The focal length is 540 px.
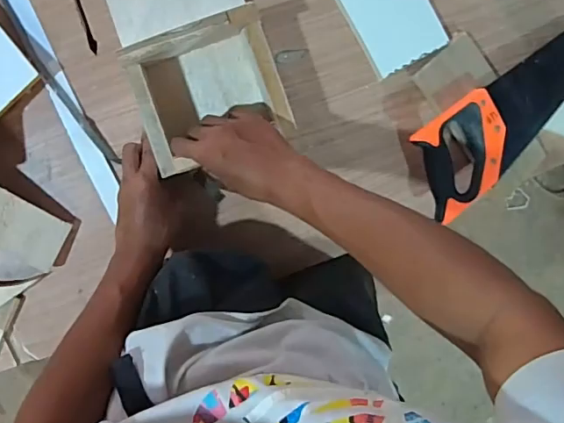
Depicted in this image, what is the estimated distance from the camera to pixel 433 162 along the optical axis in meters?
0.65

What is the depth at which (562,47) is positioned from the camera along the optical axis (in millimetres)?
677

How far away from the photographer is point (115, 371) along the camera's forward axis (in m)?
0.43

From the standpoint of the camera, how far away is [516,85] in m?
0.67

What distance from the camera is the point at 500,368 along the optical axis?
318 mm

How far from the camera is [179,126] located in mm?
603

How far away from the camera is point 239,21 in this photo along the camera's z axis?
0.54 metres

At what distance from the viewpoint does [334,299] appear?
627mm

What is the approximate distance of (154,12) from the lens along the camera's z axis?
0.59 m
